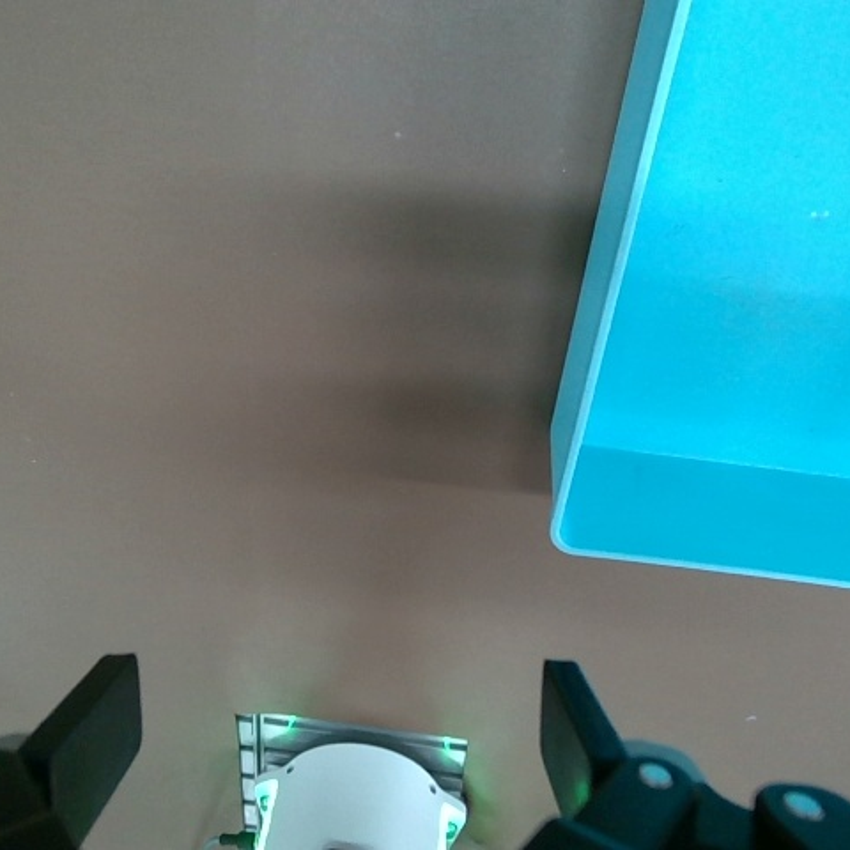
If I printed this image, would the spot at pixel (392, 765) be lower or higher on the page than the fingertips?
The spot at pixel (392, 765) is lower in the image.
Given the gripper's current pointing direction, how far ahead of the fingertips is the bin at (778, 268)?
It's 215 mm.
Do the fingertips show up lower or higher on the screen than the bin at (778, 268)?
In the photo, the fingertips appear lower than the bin at (778, 268).
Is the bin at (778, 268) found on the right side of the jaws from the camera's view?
yes
